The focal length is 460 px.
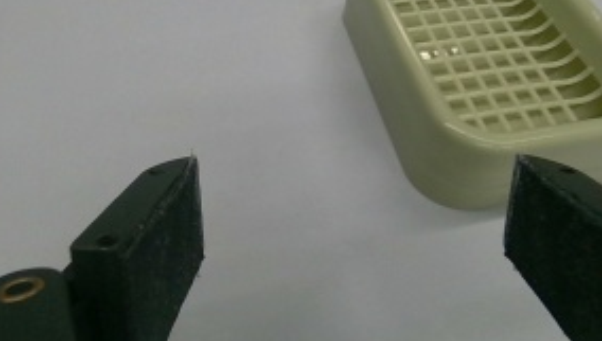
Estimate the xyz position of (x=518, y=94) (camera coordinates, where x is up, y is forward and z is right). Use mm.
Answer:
(29, 171, 82)

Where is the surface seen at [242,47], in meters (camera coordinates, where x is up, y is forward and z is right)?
(0.054, 0.203, -0.026)

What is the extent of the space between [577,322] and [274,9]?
18.4 centimetres

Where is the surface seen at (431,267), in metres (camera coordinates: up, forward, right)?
(-0.031, 0.147, 0.042)

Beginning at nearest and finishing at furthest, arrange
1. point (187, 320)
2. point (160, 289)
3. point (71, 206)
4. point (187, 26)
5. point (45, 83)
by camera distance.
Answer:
1. point (160, 289)
2. point (187, 320)
3. point (71, 206)
4. point (45, 83)
5. point (187, 26)

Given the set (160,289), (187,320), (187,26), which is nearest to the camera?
(160,289)

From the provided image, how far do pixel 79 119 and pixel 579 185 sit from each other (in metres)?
0.167

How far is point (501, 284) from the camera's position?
0.472 feet

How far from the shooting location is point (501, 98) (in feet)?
0.560

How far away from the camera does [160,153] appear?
16.9 centimetres

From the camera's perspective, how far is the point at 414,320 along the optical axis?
0.451 feet

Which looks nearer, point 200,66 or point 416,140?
point 416,140

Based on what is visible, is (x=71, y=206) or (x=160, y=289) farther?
(x=71, y=206)

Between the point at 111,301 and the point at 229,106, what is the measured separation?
0.406ft

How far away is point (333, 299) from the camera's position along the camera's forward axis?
140 millimetres

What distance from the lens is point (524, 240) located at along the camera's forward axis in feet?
0.304

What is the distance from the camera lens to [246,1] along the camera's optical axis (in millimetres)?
222

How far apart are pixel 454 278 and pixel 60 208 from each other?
0.132m

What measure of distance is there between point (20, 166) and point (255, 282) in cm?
9.6

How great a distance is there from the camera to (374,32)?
17.8 centimetres

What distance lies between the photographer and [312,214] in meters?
0.157

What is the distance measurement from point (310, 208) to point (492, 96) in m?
0.080
